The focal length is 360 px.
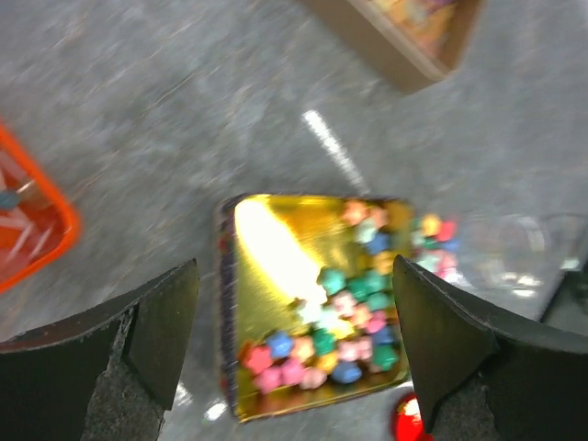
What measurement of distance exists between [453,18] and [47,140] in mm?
434

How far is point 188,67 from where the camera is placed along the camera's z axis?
0.296 meters

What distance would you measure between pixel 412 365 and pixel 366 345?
23.1 centimetres

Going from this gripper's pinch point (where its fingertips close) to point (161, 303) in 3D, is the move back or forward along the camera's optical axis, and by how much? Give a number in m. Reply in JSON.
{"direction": "back", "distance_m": 0.041}

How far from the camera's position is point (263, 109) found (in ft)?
1.064

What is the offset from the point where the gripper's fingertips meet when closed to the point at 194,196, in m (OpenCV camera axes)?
(-0.085, -0.040, 0.147)

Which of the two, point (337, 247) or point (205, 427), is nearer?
point (205, 427)

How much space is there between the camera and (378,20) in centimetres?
32.2

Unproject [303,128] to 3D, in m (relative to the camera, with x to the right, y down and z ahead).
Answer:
(0.004, -0.089, 0.342)

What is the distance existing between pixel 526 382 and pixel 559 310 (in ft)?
1.912

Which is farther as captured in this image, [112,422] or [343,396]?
[343,396]

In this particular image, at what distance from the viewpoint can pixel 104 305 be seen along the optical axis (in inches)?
3.78

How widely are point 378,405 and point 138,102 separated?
0.366 m

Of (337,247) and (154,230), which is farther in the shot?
(337,247)

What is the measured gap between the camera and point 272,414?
0.891ft

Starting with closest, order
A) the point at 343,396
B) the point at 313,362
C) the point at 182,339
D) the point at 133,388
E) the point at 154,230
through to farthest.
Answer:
1. the point at 133,388
2. the point at 182,339
3. the point at 154,230
4. the point at 343,396
5. the point at 313,362

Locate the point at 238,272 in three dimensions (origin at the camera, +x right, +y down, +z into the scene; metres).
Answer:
(-0.052, 0.043, 0.307)

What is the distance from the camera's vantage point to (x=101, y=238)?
0.265 m

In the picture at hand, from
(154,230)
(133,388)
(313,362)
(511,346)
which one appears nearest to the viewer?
(511,346)

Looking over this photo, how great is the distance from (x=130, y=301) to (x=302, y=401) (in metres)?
0.238

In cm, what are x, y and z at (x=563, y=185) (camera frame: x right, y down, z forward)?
(39.8, -5.5, 53.6)

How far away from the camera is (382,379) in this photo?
1.086 ft

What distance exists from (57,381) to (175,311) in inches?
2.28

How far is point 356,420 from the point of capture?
0.363 metres

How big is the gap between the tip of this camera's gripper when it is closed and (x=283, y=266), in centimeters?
17.6

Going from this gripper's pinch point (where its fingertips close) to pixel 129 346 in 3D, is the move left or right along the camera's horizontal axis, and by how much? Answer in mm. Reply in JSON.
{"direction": "left", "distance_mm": 41}

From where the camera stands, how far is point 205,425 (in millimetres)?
296
